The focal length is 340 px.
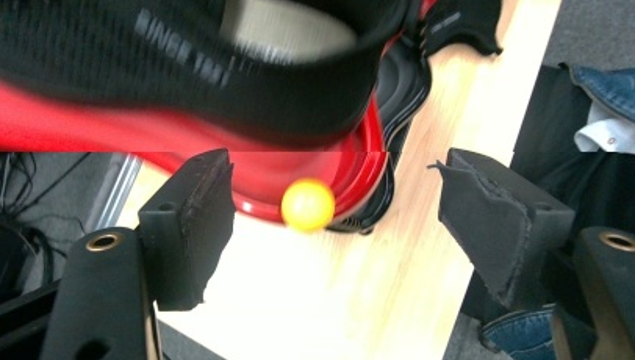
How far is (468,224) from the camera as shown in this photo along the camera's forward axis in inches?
3.70

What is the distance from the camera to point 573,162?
538mm

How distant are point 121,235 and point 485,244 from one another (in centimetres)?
8.6

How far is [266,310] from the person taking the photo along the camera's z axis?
549mm

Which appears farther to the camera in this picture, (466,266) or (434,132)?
(434,132)

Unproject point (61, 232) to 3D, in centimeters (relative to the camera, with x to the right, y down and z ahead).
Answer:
(-148.9, 30.6, 194.3)

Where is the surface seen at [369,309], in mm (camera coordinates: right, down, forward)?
(78, 194, 511)

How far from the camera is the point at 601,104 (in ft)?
1.73

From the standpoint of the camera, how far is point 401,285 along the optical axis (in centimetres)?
50.5

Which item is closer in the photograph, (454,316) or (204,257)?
(204,257)

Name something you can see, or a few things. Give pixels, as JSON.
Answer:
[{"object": "yellow knob", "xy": [308, 202]}, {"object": "shoe", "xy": [218, 75]}]

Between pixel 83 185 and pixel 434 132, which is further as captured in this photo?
pixel 83 185

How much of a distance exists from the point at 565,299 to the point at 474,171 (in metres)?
0.04

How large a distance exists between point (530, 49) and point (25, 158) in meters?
2.67

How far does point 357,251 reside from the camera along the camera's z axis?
528 millimetres

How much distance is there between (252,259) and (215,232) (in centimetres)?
49.7

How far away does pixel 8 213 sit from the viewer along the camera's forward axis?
205.9 centimetres

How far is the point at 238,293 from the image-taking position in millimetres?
564
